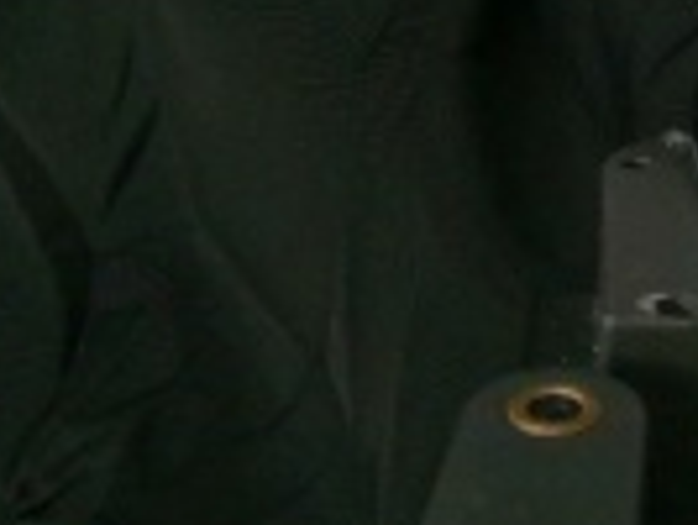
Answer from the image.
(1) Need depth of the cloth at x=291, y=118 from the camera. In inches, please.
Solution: Depth: 6.5 in.
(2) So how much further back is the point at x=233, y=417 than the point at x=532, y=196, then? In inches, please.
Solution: About 1.4 in.
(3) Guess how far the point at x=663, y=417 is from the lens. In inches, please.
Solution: That's 2.8 in.
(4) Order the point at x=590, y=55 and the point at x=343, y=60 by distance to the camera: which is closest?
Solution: The point at x=590, y=55 is closest.
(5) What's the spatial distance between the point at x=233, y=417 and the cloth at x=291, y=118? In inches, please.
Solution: ~1.6 in
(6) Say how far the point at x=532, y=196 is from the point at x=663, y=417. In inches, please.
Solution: Roughly 2.2 in in a straight line.
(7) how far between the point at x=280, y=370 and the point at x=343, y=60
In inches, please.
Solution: It comes to 1.7 in.
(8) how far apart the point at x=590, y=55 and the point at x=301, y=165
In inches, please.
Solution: It's about 1.9 in.
